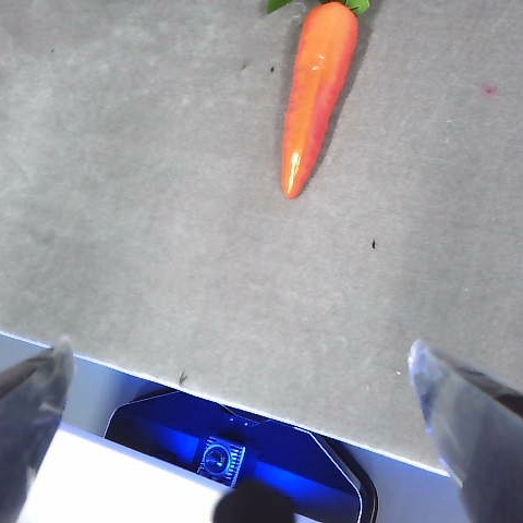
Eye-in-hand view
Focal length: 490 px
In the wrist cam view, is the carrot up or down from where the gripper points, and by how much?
3.9 inches up.
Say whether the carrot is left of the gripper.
No.
